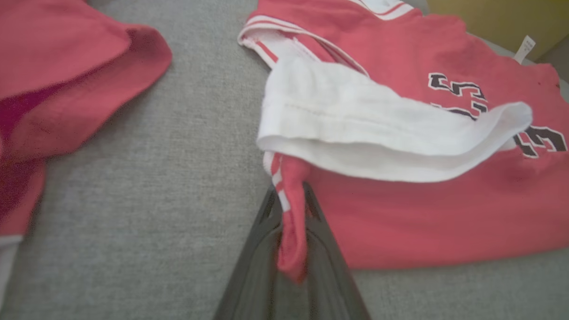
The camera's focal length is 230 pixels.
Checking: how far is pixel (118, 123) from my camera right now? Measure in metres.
Looks like 0.102 m.
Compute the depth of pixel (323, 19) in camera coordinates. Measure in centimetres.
Somewhere near 17.5 cm.
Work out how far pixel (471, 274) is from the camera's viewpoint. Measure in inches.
I'd estimate 4.5 in.
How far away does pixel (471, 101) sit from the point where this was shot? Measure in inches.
It's roughly 7.2 in from the lens.
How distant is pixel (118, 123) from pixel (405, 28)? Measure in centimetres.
About 24.5 cm.
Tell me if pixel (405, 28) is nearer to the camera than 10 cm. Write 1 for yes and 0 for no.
0
